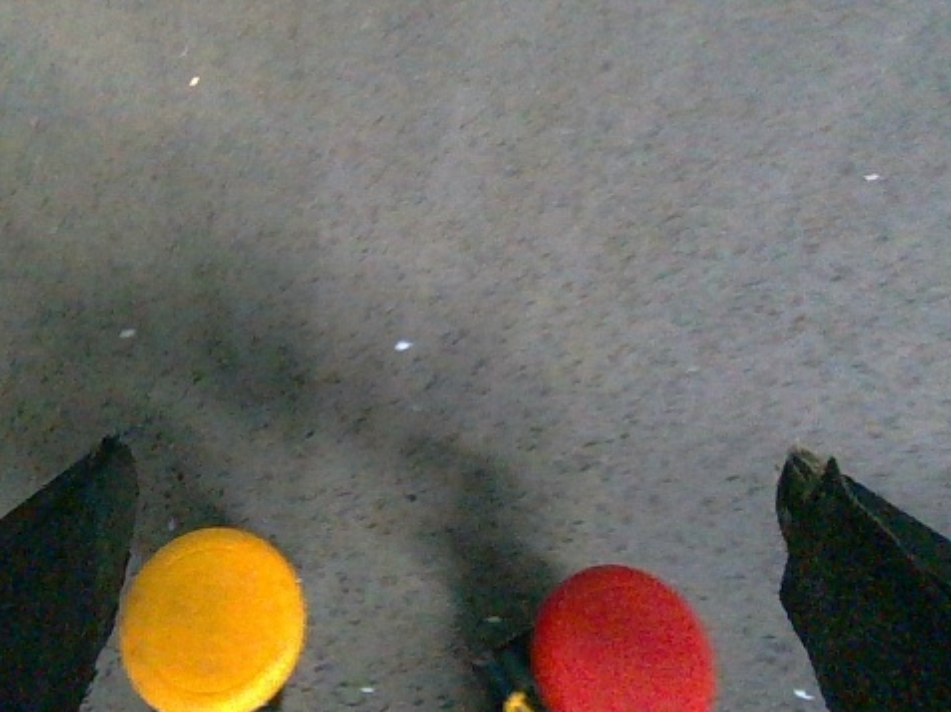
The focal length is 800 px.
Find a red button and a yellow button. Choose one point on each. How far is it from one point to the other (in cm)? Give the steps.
Red button: at (623, 663), depth ≈ 16.0 cm
Yellow button: at (214, 627), depth ≈ 15.7 cm
Difference in the image plane ≈ 8.2 cm
Depth difference = 16.0 - 15.7 = 0.3 cm
Distance = sqrt(difference in the image plane^2 + depth difference^2) = sqrt(8.2^2 + 0.3^2) = 8.2 cm
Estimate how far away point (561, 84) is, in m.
0.35
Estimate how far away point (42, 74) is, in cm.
34.5
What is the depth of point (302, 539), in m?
0.24
